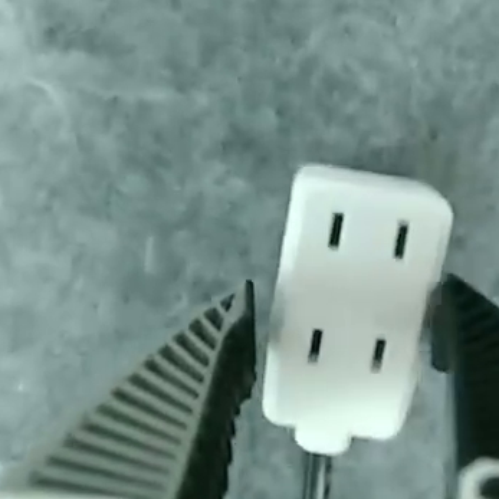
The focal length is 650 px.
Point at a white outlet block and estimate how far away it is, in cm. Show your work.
Location: (355, 275)
Opposite edges: (330, 455), (376, 174)
Apparent size = √((376 - 330)² + (455 - 174)²) = 285 px
Real size ≈ 5.2 cm
Distance = focal length · real size / apparent size = 650 · 5.2 / 285 = 11.9 cm
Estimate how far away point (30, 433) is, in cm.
14.0
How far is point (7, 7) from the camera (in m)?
0.128
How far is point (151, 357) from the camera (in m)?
0.101
